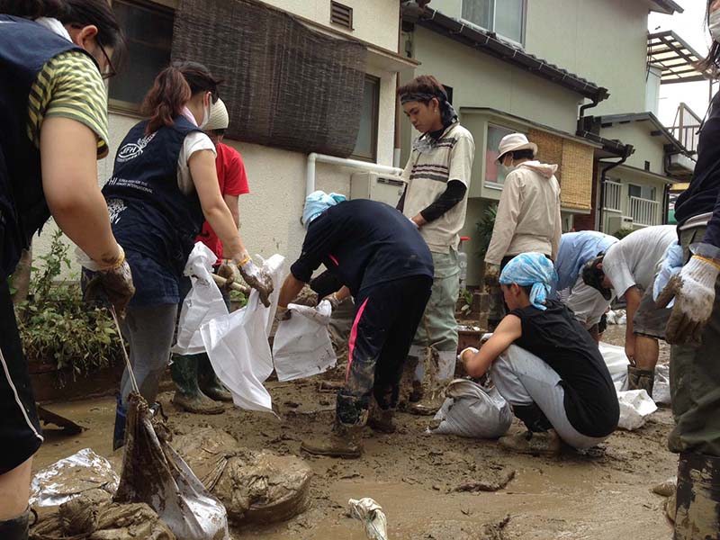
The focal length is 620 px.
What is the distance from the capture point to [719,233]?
1753 mm

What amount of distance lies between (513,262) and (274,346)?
1.46 metres

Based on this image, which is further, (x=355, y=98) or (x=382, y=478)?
(x=355, y=98)

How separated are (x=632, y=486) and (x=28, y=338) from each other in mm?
3383

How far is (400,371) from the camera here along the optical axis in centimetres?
353

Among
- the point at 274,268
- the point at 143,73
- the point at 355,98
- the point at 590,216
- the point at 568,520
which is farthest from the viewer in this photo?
the point at 590,216

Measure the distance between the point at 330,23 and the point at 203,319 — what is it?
15.3 feet

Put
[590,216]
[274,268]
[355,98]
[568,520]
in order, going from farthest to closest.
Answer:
[590,216] → [355,98] → [274,268] → [568,520]

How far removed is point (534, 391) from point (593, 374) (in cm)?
31

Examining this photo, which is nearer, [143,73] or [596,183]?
[143,73]

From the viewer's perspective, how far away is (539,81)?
12625mm

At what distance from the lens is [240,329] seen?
301 cm

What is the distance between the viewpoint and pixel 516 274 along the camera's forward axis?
3.41 meters

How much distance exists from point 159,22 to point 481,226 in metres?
6.72

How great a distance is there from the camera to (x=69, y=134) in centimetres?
128

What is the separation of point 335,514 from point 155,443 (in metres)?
0.90

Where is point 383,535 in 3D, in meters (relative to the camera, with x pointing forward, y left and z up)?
(1.91, -0.07, -0.82)

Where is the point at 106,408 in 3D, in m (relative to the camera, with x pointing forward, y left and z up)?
(3.79, 1.56, -0.85)

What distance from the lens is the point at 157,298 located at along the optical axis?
256cm

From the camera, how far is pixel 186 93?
9.13ft

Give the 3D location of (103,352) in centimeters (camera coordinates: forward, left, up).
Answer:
(390, 162, -52)

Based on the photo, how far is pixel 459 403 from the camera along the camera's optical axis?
350cm

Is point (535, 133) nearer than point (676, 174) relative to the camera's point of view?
Yes
